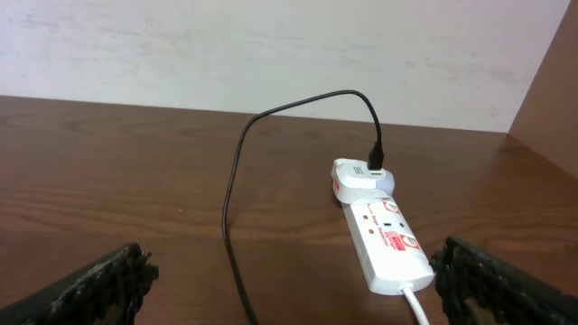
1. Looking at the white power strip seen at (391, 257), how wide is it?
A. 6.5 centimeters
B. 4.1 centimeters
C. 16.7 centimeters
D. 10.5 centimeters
A. 6.5 centimeters
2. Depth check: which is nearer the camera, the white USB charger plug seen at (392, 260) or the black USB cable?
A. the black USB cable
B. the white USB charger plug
B. the white USB charger plug
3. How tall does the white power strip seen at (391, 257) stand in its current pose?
2.7 centimeters
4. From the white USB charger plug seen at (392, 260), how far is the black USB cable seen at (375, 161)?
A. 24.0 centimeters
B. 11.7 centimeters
B. 11.7 centimeters
